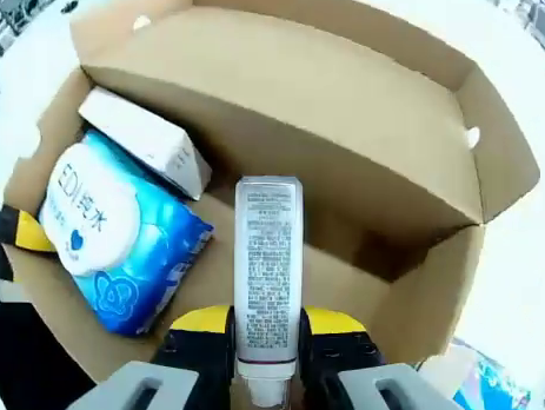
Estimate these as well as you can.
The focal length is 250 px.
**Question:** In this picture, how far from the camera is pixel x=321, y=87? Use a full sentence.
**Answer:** Along the camera's viewing axis, pixel x=321, y=87 is 12.0cm out.

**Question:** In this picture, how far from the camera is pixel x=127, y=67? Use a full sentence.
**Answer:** Along the camera's viewing axis, pixel x=127, y=67 is 11.8cm out.

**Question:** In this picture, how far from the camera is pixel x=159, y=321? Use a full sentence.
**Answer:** Along the camera's viewing axis, pixel x=159, y=321 is 16.2cm out.

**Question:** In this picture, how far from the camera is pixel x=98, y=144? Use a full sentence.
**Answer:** Along the camera's viewing axis, pixel x=98, y=144 is 15.2cm out.

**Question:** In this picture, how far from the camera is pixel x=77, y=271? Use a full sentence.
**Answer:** Along the camera's viewing axis, pixel x=77, y=271 is 11.7cm out.

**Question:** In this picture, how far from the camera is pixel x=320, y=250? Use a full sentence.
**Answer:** Along the camera's viewing axis, pixel x=320, y=250 is 17.3cm out.

